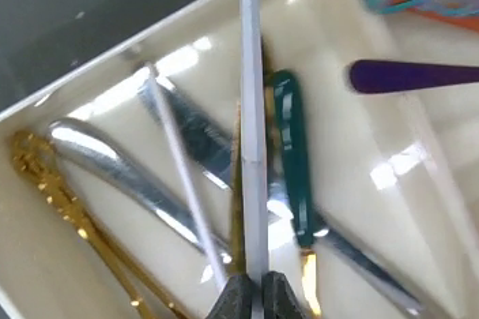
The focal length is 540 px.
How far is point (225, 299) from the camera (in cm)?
12.4
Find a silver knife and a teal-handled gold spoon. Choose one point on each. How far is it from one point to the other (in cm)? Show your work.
Silver knife: pixel (208, 142), depth ≈ 25.3 cm
Teal-handled gold spoon: pixel (283, 83), depth ≈ 24.1 cm
Gap in the image plane ≈ 4.3 cm
Depth gap = 25.3 − 24.1 = 1.2 cm
Distance = √(gap in the image plane² + depth gap²) = √(4.3² + 1.2²) = 4.5 cm
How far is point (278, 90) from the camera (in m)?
0.242
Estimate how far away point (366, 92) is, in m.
0.177
